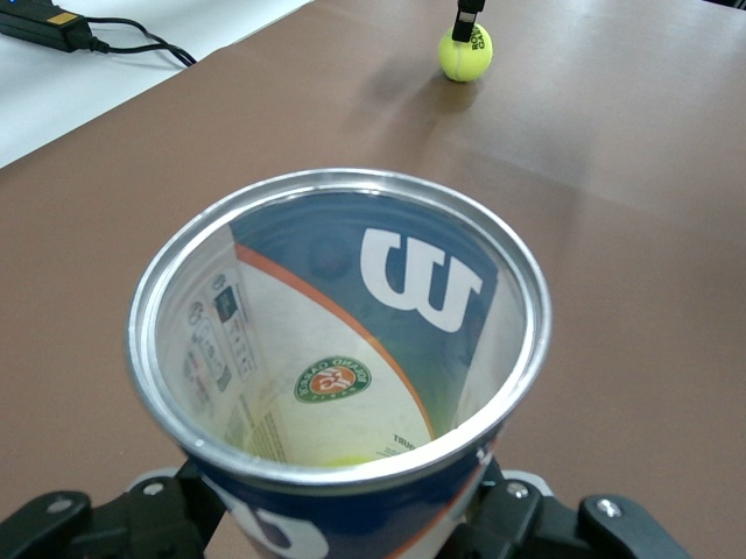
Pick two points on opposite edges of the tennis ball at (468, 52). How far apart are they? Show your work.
Real size: about 6.6 cm
Endpoints: (438, 52), (492, 52)
Size in pixels = 492 - 438 = 54 px
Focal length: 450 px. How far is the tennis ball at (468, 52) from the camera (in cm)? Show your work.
Depth = focal length * real size / size in pixels = 450 * 6.6 / 54 = 55.0 cm
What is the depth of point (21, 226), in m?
0.360
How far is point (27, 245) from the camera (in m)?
0.349
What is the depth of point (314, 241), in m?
0.137
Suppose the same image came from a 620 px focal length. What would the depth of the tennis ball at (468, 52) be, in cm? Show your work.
Depth = focal length * real size / size in pixels = 620 * 6.6 / 54 = 75.8 cm
